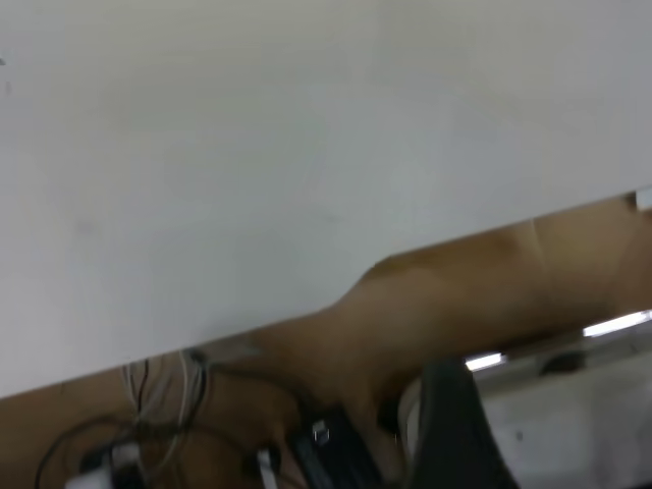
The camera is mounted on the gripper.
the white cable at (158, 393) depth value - 0.905 metres
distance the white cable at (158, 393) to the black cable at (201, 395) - 0.061 metres
